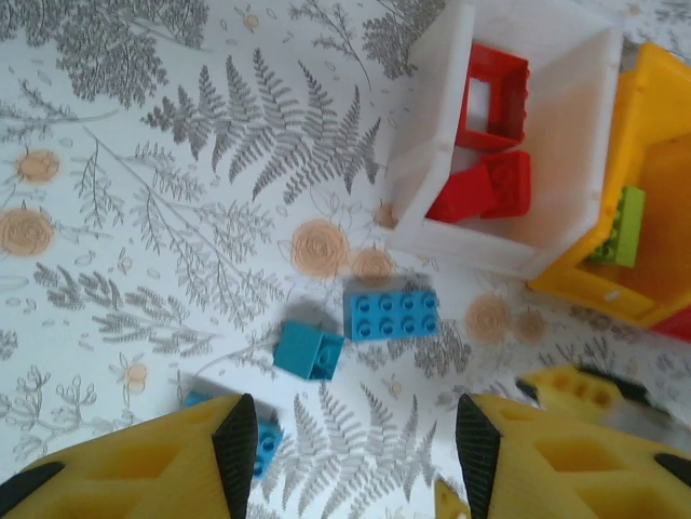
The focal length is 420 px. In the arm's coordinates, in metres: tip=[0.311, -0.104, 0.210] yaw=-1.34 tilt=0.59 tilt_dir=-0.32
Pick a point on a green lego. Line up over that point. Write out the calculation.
Green lego: pixel (618, 251)
Going straight down, the gripper lands at: (257, 324)
Offset right in the image ≈ 0.277 m
Offset up in the image ≈ 0.048 m
Image right, in the arm's axes = (cos(yaw), sin(yaw)) = (cos(-1.34), sin(-1.34)) = (0.229, -0.973)
Image up, in the arm's axes = (-sin(yaw), cos(yaw)) = (0.973, 0.229)
Move = offset right × image right + offset up × image up = 0.277 × (0.229, -0.973) + 0.048 × (0.973, 0.229) = (0.110, -0.259) m
Target = tip + move = (0.311, -0.104) + (0.110, -0.259) = (0.421, -0.363) m
Length of the move = √(0.110² + (-0.259)²) = 0.281 m
Lined up to begin with (within 0.02 m)? 0.281 ≥ 0.02, so no
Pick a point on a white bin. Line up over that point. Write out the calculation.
White bin: pixel (569, 40)
Going straight down, the gripper lands at: (257, 324)
Offset right in the image ≈ 0.207 m
Offset up in the image ≈ 0.193 m
Image right, in the arm's axes = (cos(yaw), sin(yaw)) = (cos(-1.34), sin(-1.34)) = (0.229, -0.973)
Image up, in the arm's axes = (-sin(yaw), cos(yaw)) = (0.973, 0.229)
Move = offset right × image right + offset up × image up = 0.207 × (0.229, -0.973) + 0.193 × (0.973, 0.229) = (0.235, -0.157) m
Target = tip + move = (0.311, -0.104) + (0.235, -0.157) = (0.546, -0.261) m
Length of the move = √(0.235² + (-0.157)²) = 0.283 m
Lined up to begin with (within 0.02 m)? 0.283 ≥ 0.02, so no
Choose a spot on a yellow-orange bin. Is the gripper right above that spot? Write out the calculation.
Yellow-orange bin: pixel (649, 159)
Going straight down, the gripper lands at: (257, 324)
Offset right in the image ≈ 0.344 m
Offset up in the image ≈ 0.133 m
Image right, in the arm's axes = (cos(yaw), sin(yaw)) = (cos(-1.34), sin(-1.34)) = (0.229, -0.973)
Image up, in the arm's axes = (-sin(yaw), cos(yaw)) = (0.973, 0.229)
Move = offset right × image right + offset up × image up = 0.344 × (0.229, -0.973) + 0.133 × (0.973, 0.229) = (0.208, -0.304) m
Target = tip + move = (0.311, -0.104) + (0.208, -0.304) = (0.519, -0.408) m
Length of the move = √(0.208² + (-0.304)²) = 0.368 m
Lined up (within 0.02 m)? 0.368 ≥ 0.02, so no
